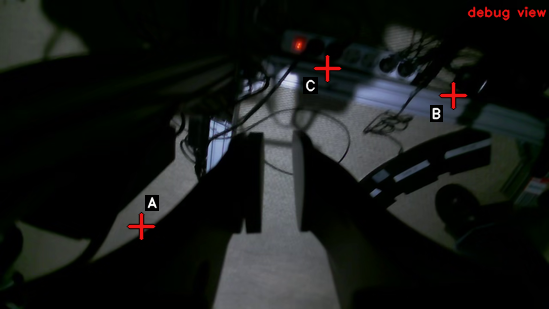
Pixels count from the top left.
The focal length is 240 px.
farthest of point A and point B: Point A
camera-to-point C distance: 37.7 cm
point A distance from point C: 71.9 cm
